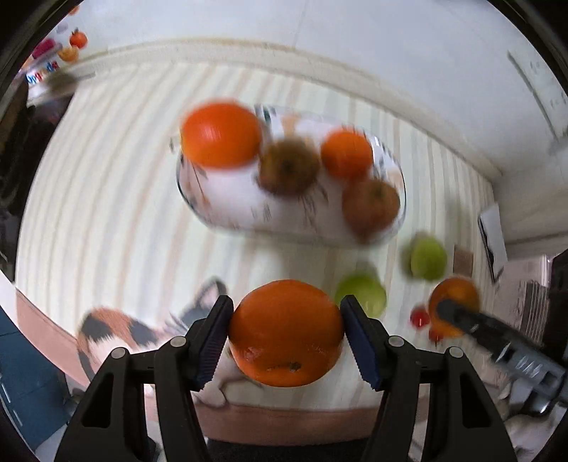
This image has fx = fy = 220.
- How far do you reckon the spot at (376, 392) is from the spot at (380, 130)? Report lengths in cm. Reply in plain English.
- Straight-line distance, the spot at (376, 392) to the spot at (380, 130): 40.5 centimetres.
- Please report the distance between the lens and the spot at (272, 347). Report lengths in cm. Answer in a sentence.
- From the look of it, the spot at (272, 347) is 8.7 centimetres from the camera.
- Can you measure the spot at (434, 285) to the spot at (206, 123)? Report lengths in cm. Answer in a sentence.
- A string stretched from the spot at (434, 285) to the spot at (206, 123) would measure 37.2 centimetres.
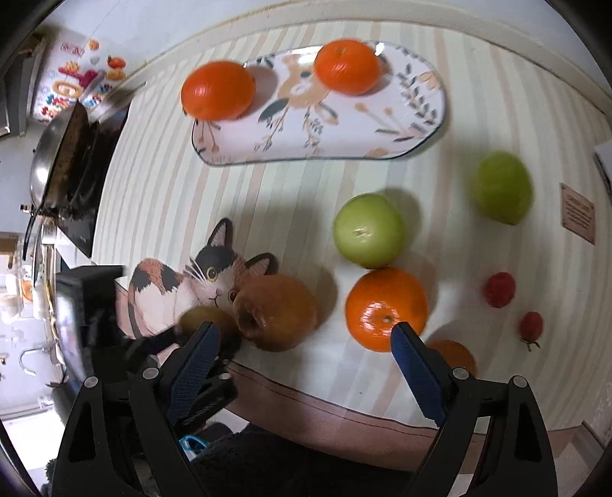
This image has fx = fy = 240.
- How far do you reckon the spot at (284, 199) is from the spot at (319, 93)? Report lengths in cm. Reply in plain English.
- Straight-line distance, the spot at (284, 199) to the spot at (319, 93): 12.3 centimetres.
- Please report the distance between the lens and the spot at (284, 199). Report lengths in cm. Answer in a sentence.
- From the look of it, the spot at (284, 199) is 22.1 centimetres from the camera.
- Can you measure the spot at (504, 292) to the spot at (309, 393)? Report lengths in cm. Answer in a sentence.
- A string stretched from the spot at (504, 292) to the spot at (309, 393) would measure 19.9 centimetres.
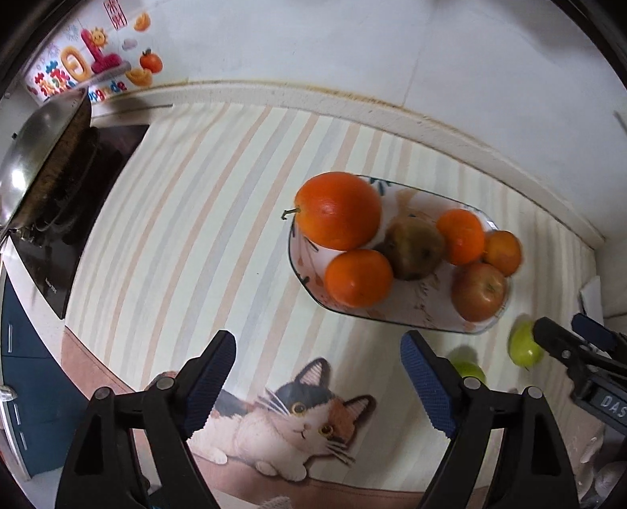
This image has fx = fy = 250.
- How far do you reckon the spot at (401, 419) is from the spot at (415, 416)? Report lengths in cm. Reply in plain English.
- Straight-line distance, the spot at (401, 419) to the spot at (415, 416): 1.7 centimetres.
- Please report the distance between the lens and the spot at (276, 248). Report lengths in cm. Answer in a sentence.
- From the look of it, the spot at (276, 248) is 27.6 centimetres from the camera.
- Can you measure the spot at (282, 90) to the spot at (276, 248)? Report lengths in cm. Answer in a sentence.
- A string stretched from the spot at (282, 90) to the spot at (276, 248) would measure 24.3 centimetres.
